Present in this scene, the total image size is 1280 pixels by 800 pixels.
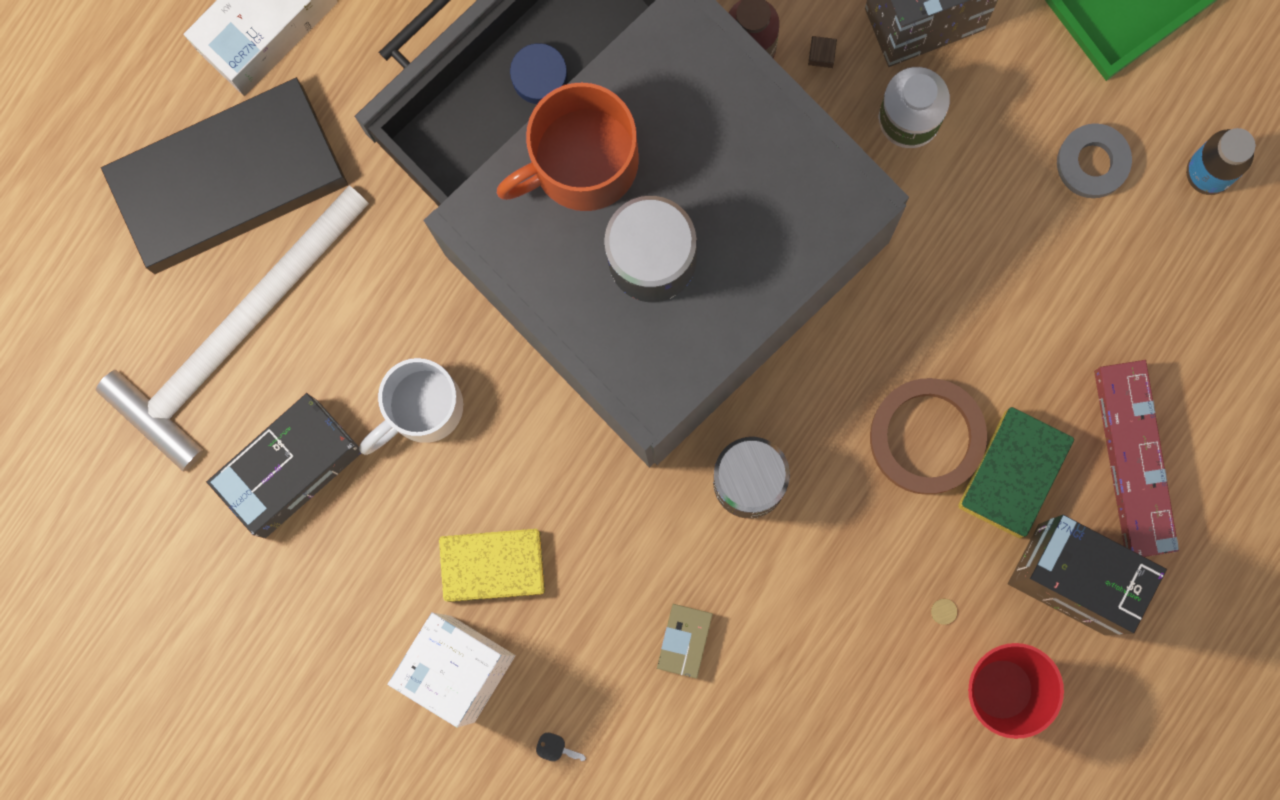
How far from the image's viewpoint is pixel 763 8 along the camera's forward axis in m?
2.497

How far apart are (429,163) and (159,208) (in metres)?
0.264

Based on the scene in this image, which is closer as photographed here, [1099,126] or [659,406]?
[659,406]

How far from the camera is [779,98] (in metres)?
2.408

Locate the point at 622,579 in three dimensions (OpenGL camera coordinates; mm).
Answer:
(-16, -163, -2589)

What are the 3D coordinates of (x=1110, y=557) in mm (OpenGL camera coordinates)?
(398, -133, -2406)

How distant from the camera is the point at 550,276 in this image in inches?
94.40

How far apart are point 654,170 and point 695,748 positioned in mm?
538

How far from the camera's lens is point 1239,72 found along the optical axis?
262.0 cm

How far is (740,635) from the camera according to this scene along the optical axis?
258.2 cm

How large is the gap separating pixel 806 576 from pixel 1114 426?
30.8cm

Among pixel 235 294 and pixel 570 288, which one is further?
pixel 235 294

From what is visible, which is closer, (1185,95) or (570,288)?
(570,288)

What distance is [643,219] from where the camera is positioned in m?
2.289

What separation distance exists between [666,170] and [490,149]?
0.188 m

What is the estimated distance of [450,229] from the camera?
2403mm

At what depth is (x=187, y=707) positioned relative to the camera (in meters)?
2.586

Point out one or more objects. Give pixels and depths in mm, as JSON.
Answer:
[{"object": "box", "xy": [1136, 458], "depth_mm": 2549}, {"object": "cylinder", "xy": [537, 72], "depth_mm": 2487}]
